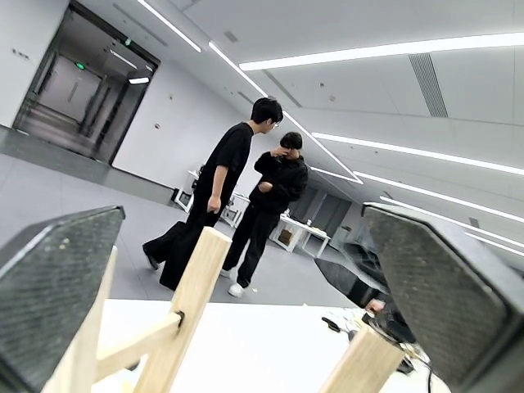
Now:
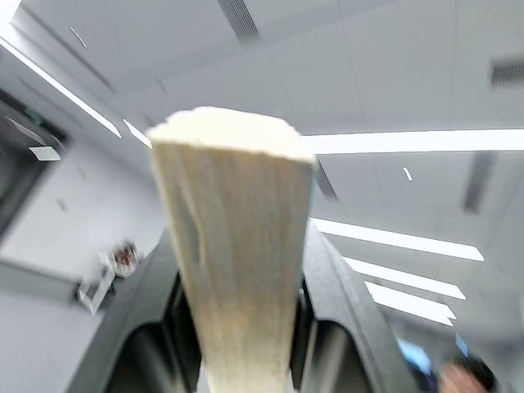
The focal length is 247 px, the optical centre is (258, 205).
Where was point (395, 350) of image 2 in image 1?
on the gripper
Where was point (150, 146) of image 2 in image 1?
moved
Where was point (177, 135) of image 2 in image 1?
moved
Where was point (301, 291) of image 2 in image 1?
moved
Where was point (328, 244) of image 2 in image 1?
moved
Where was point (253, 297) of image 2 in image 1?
out of view
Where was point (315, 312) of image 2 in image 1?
moved
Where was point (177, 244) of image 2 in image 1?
moved
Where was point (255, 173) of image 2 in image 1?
out of view
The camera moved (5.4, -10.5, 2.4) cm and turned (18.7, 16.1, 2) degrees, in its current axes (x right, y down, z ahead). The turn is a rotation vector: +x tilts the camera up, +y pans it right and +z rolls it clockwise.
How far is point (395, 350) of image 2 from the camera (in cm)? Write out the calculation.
Match in image 1: it moves with the camera, so can't triangulate
Estimated depth ≈ 5.0 cm
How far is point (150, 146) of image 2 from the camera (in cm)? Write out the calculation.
Match in image 1: it moved, so can't triangulate
Estimated depth ≈ 4.8 cm
